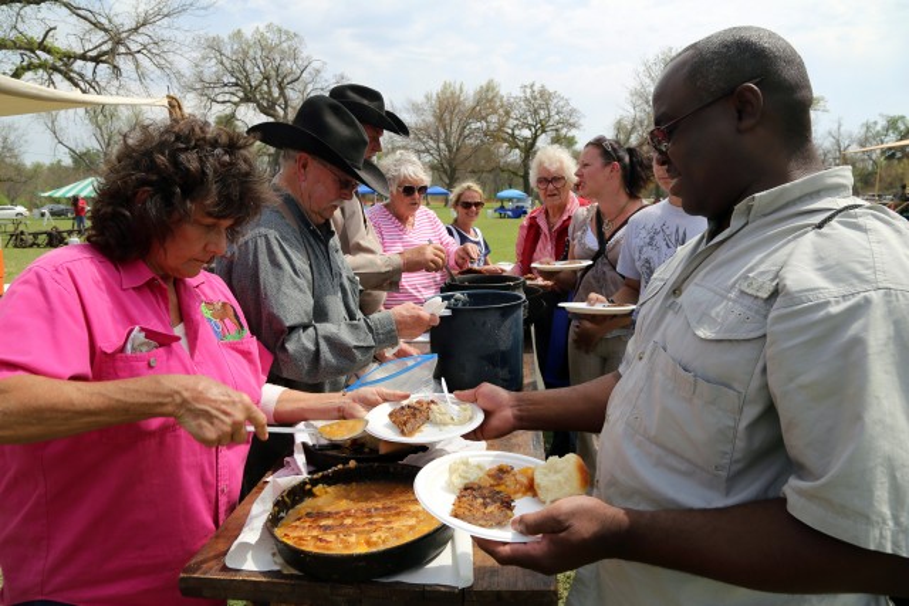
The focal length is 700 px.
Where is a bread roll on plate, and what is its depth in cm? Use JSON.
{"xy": [561, 478], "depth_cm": 106.1}
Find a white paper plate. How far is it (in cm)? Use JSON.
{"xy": [445, 494], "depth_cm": 108.6}
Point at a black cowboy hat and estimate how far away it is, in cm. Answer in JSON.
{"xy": [325, 138], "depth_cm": 172.0}
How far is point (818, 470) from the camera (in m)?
0.767
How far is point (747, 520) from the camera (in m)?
0.834
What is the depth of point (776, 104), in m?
0.896
